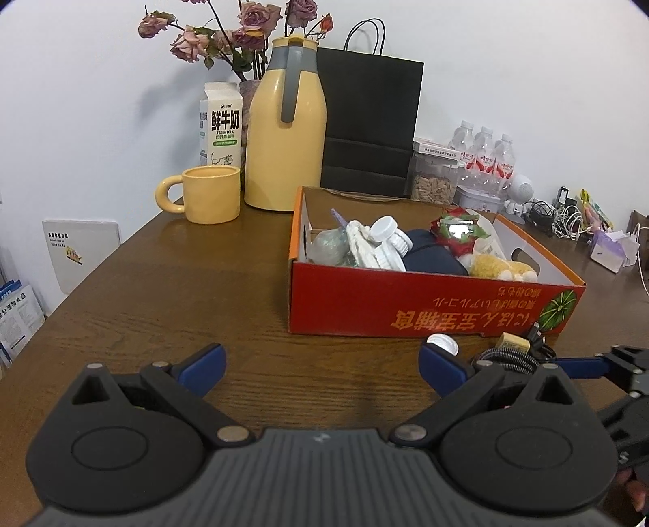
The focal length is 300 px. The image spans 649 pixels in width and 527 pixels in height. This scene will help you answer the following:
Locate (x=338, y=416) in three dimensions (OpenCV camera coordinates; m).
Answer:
(0.011, 0.101, 0.192)

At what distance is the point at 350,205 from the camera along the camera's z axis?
0.435m

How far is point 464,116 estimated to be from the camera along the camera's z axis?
2.152ft

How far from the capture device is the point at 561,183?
720 mm

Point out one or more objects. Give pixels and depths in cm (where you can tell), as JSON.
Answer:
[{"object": "seed jar", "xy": [432, 178], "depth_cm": 61.8}, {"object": "red cardboard box", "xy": [406, 308], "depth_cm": 24.5}, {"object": "yellow thermos", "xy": [286, 122], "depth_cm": 43.7}, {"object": "yellow mug", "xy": [207, 199], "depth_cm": 43.1}, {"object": "black paper bag", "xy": [369, 122], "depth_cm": 58.0}, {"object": "white cap", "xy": [444, 343]}]

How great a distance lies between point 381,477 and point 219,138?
61.4cm

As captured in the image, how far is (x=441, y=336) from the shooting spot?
0.851 ft

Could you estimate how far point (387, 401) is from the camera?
0.206 metres

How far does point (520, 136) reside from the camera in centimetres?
66.5

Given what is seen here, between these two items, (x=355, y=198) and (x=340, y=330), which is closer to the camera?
(x=340, y=330)

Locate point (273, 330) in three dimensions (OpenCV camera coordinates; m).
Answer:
(-0.044, 0.053, 0.262)

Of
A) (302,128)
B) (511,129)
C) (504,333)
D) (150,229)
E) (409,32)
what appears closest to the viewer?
(504,333)

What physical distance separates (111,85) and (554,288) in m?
1.071

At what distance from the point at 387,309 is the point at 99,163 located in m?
0.946

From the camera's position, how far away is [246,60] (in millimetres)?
509

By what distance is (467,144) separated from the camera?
0.672m

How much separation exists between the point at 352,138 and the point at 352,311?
1.564 feet

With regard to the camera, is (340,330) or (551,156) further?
(551,156)
